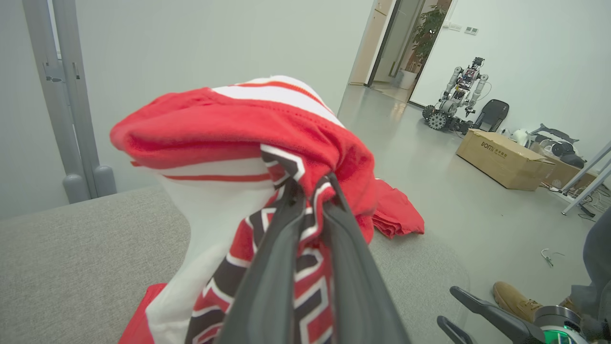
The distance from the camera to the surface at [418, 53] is 435.9 cm.
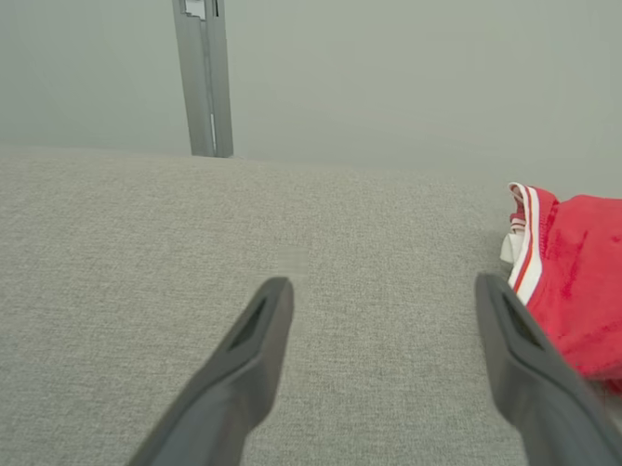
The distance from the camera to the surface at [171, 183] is 43.5 cm.
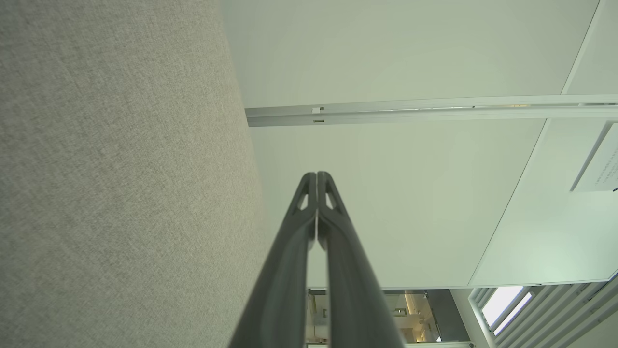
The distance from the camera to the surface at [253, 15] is 61.3 cm.
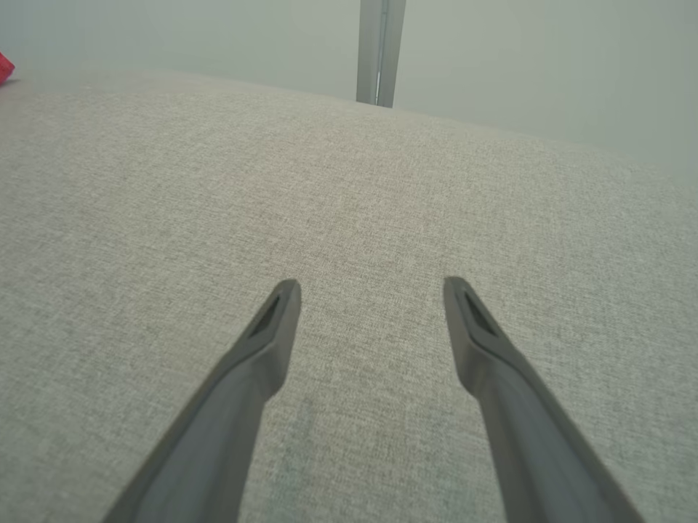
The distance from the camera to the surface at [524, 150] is 30.7 cm.
